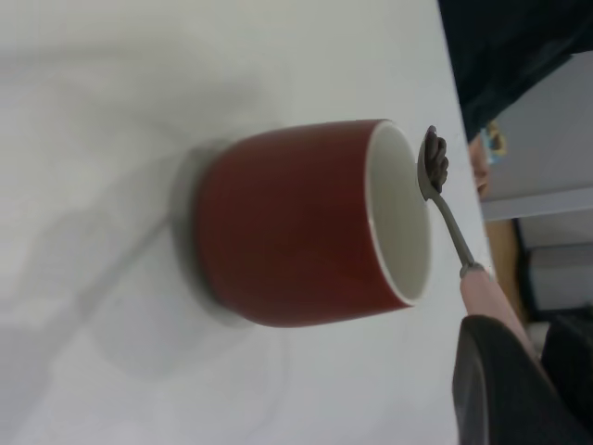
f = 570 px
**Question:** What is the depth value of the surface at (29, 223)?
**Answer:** 19.1 centimeters

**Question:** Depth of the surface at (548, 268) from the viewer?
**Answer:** 245.8 centimeters

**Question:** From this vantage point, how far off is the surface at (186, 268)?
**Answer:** 25.2 centimeters

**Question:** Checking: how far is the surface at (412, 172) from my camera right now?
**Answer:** 26.9 centimeters

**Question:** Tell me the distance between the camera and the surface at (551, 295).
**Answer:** 246.0 centimeters

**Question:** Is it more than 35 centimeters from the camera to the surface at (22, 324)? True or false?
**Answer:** False

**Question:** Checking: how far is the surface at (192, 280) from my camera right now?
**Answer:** 25.4 centimeters

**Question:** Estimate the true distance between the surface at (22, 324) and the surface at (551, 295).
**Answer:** 256.7 centimeters

